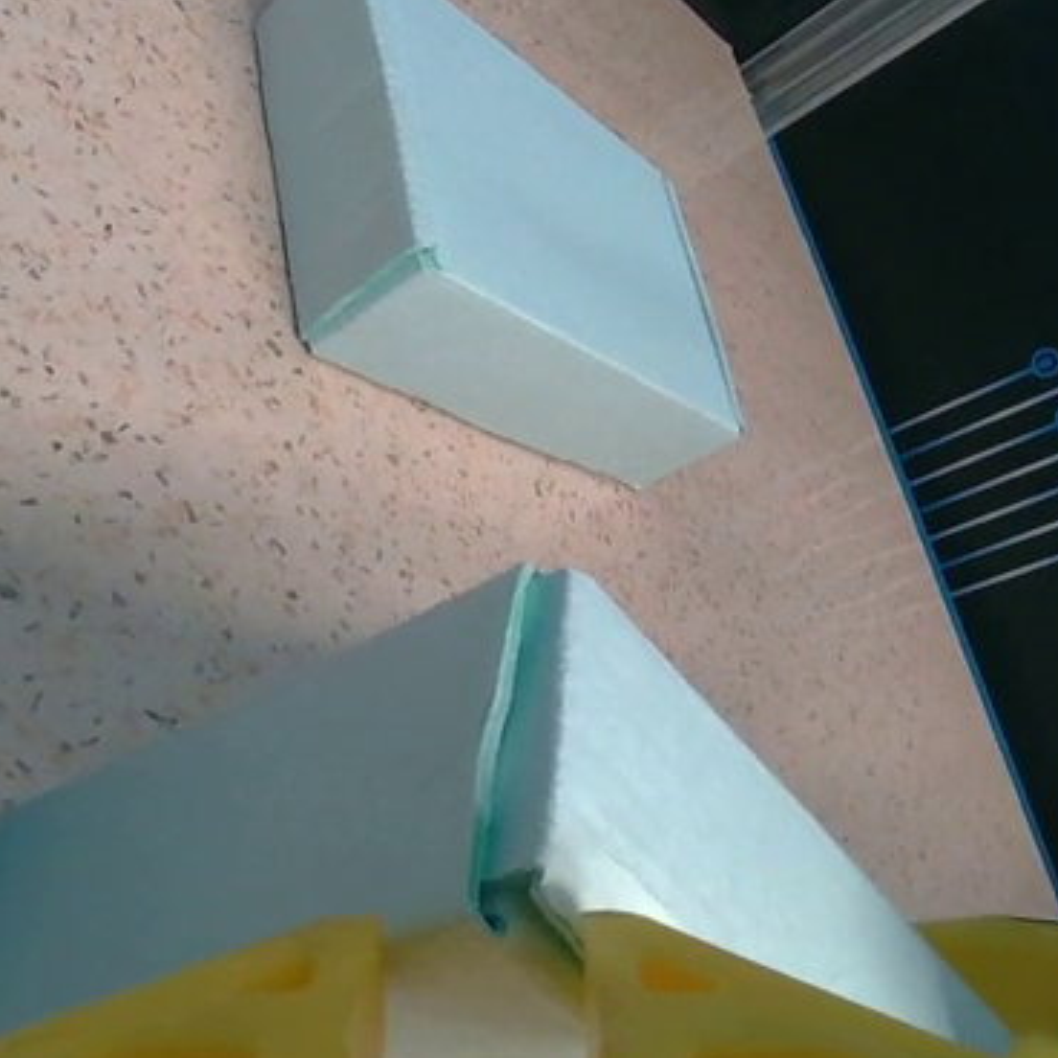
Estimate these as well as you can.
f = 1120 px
Query: The block: how wide in millimeters? Just the number.
Result: 171
Query: How long would a straight line from the box @ (228,800) to the block @ (501,225) be in millimeters? Just the number.
Result: 191
